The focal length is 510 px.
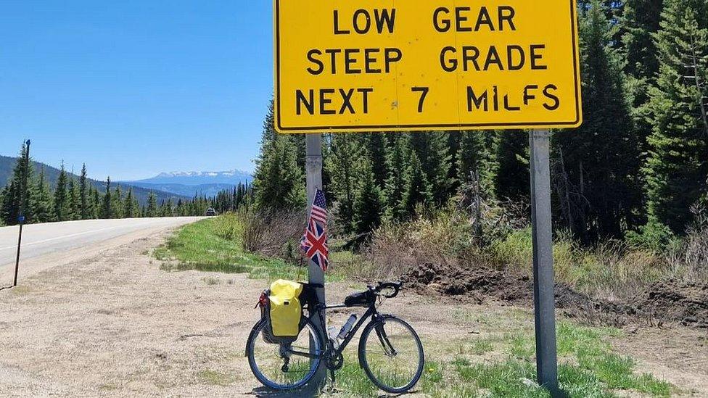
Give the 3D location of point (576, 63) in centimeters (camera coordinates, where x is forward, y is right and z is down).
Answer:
(481, 211, -129)

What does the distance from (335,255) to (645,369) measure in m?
19.6

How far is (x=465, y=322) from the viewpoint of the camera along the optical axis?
27.0 ft

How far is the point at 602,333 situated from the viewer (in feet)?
24.0

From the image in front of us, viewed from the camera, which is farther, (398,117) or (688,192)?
(688,192)

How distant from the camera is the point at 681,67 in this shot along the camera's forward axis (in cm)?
2841

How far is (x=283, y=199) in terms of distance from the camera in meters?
35.9

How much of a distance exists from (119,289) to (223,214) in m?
20.4

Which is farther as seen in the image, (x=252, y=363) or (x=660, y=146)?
(x=660, y=146)

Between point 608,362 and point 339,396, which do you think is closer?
point 339,396

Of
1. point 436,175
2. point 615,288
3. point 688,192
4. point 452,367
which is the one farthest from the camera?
point 436,175

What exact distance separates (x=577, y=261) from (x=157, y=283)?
12.9 meters

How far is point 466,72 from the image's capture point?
4926 mm

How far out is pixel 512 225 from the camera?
16781mm

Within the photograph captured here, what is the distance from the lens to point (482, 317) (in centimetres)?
873

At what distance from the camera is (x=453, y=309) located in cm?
936

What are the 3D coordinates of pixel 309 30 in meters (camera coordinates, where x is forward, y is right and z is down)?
(4.95, -0.44, -1.65)

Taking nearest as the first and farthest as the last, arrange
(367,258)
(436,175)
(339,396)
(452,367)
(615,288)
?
(339,396)
(452,367)
(615,288)
(367,258)
(436,175)

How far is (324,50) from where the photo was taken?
493 cm

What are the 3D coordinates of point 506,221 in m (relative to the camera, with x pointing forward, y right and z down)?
(16.12, 4.86, 0.72)

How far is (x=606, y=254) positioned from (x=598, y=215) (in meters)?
19.0

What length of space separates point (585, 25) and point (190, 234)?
29756mm

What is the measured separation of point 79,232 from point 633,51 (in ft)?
143
